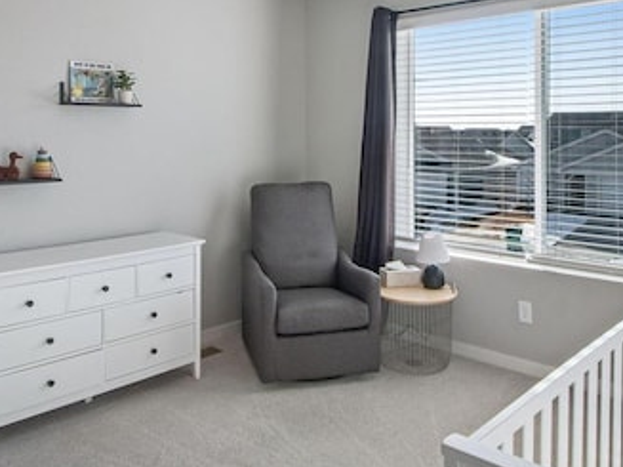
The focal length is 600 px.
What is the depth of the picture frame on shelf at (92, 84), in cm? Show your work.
Edges: (65, 81), (113, 81)
Physical span ≈ 26.2 cm
Apparent span = 113 - 65 = 48 px
Depth = focal length · physical span / apparent span = 600 · 26.2 / 48 = 327.5 cm
